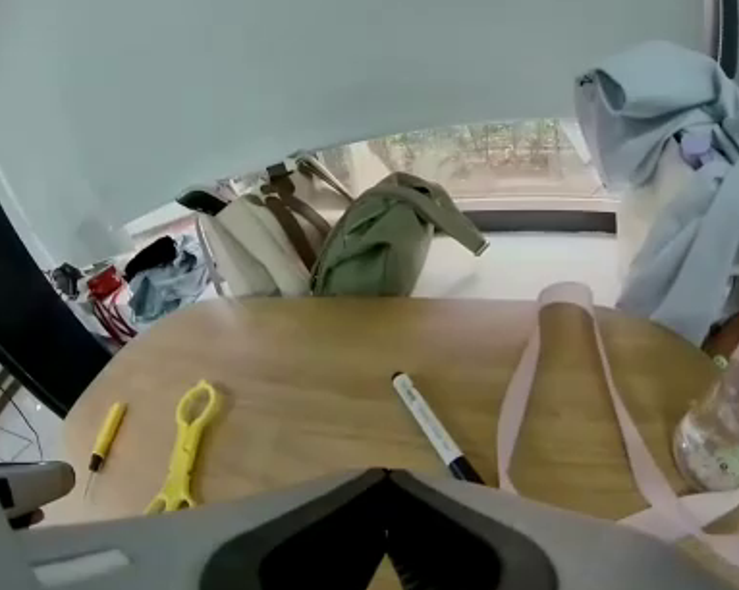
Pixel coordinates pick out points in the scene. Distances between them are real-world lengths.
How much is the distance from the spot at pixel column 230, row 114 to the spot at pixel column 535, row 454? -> 80.6 cm
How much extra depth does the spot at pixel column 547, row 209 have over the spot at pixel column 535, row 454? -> 37.1 cm
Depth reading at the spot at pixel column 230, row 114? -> 58.5 cm
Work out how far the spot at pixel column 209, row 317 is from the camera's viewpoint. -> 51.8 cm
